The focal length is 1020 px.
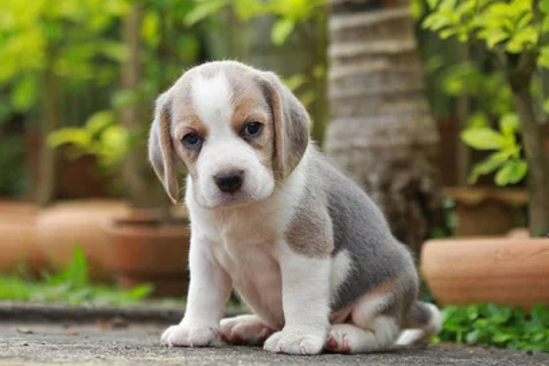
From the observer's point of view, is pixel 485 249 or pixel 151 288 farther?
pixel 151 288

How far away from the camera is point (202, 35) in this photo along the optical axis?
9.97 metres

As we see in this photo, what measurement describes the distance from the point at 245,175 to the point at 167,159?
1.56ft

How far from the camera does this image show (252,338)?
166 inches

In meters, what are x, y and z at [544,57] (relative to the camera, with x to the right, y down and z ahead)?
(1.24, -0.58, 4.67)

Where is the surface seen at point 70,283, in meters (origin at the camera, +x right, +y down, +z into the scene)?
(-1.36, 0.67, 6.81)

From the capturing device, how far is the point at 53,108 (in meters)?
8.93

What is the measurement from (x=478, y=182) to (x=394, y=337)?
456cm

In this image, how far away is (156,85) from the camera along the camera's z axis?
7.14 meters

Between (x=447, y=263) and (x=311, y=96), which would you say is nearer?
(x=447, y=263)

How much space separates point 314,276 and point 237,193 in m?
0.47

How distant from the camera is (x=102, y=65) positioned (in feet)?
41.5

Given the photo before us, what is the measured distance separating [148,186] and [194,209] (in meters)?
3.98

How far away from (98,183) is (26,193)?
3016 millimetres

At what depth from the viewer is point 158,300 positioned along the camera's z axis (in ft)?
22.0

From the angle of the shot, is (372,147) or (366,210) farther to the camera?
(372,147)

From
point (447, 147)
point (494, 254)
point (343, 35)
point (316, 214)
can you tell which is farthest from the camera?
point (447, 147)

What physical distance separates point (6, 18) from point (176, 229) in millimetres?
2673

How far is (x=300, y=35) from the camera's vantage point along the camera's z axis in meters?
6.82

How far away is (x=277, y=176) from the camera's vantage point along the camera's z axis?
3811 millimetres

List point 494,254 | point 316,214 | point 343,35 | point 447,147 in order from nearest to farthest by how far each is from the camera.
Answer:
point 316,214 < point 494,254 < point 343,35 < point 447,147

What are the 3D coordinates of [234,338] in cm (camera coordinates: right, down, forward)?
(-16, 64, 421)

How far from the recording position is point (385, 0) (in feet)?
18.6
